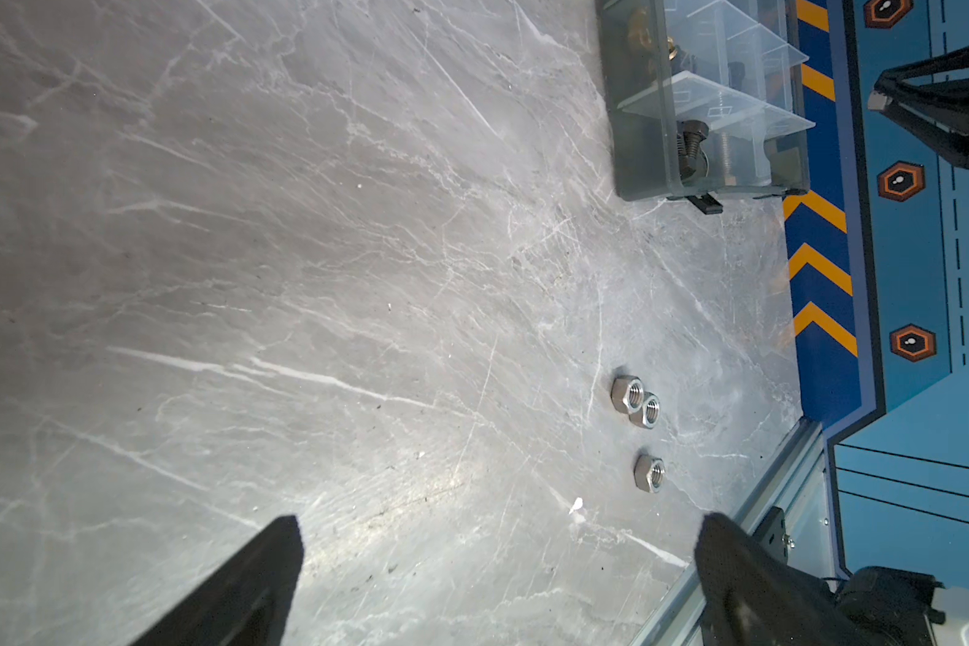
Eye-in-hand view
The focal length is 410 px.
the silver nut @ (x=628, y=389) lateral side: Right
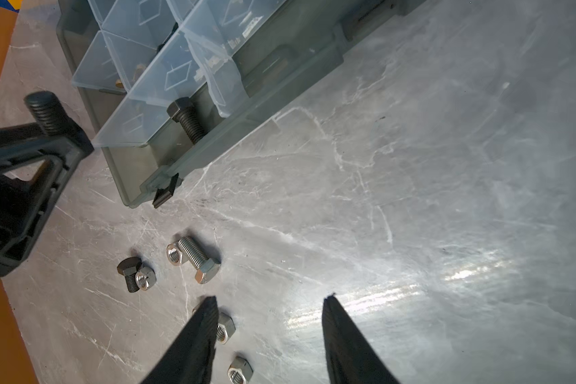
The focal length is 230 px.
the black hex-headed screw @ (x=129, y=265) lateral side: Left
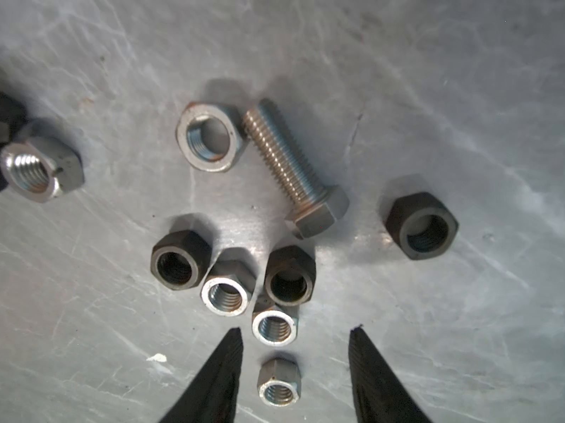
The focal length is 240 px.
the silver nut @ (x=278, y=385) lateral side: Left
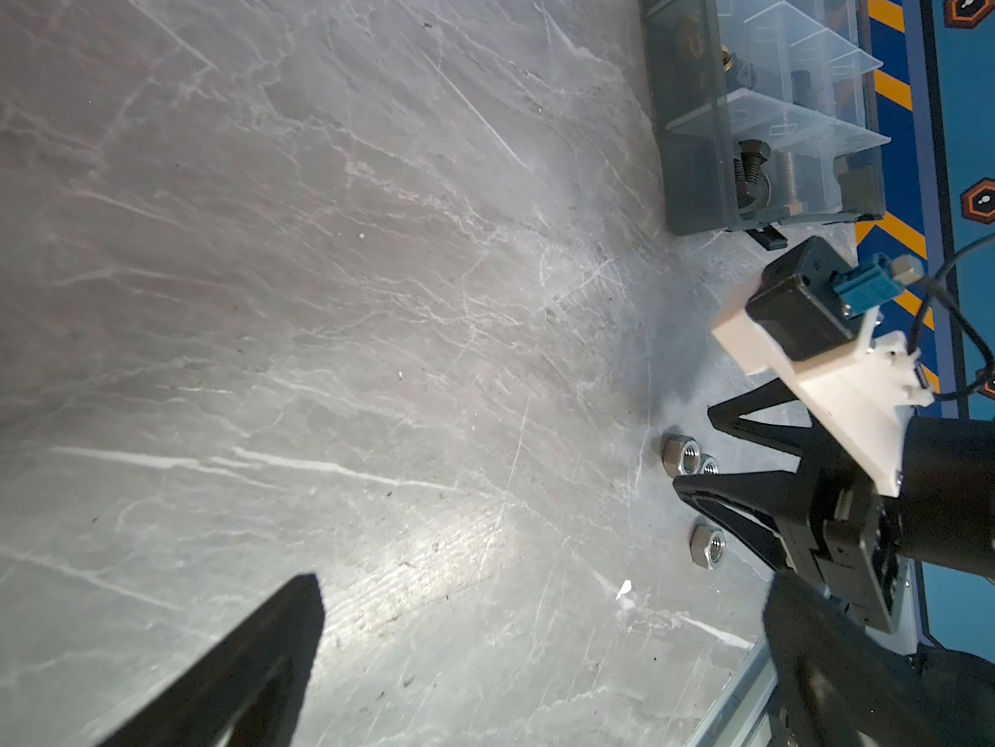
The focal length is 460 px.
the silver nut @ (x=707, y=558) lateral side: Right
